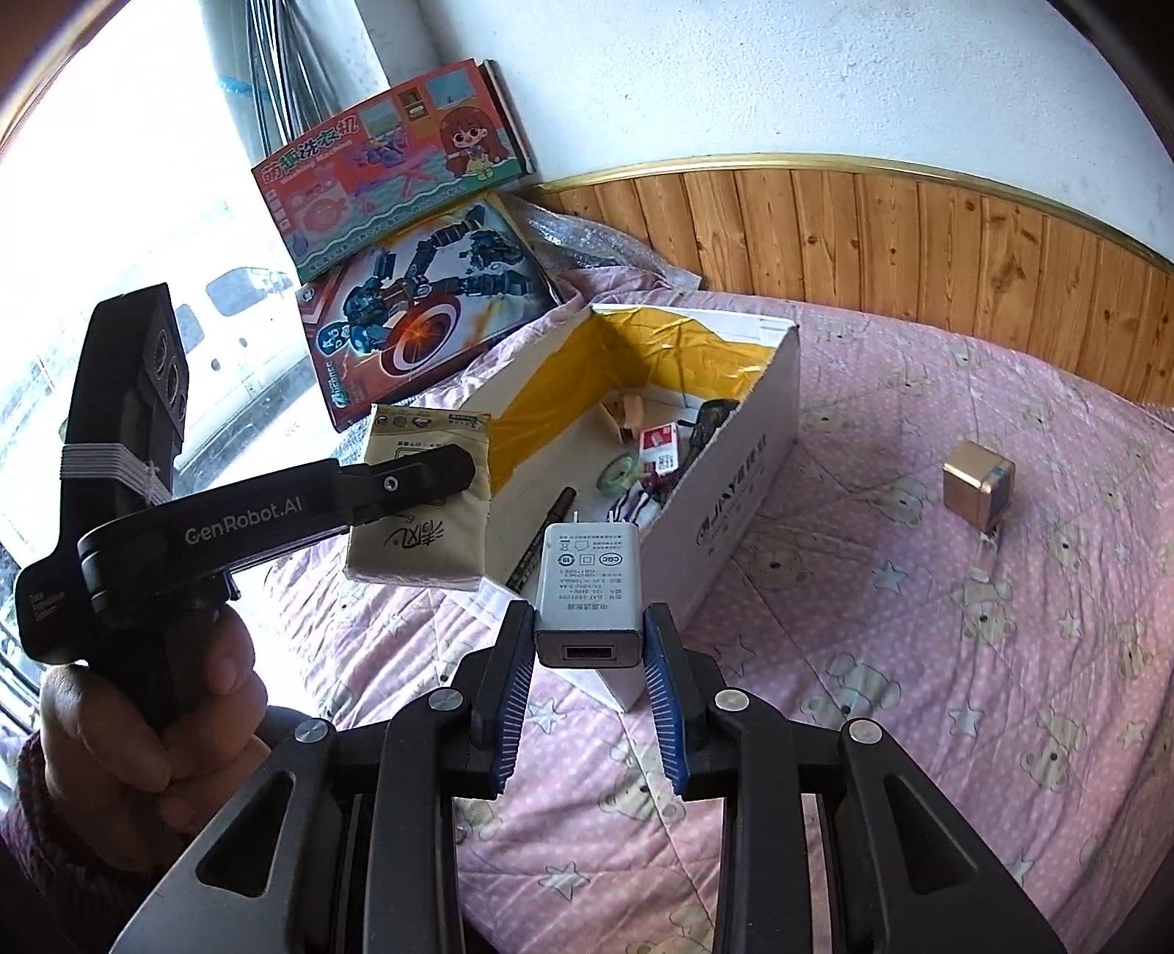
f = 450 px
Operator: Quick one: is the grey USB wall charger at (587, 587) under 1 cm wide? True or false?
Robot: false
Operator: The grey USB wall charger at (587, 587) — real length? Give it in cm. Answer in a sentence.
Robot: The overall length of the grey USB wall charger at (587, 587) works out to 4.3 cm.
Operator: Camera distance of the grey USB wall charger at (587, 587)? Give it in cm. Answer in a sentence.
Robot: The distance between the lens and the grey USB wall charger at (587, 587) is 12.2 cm.
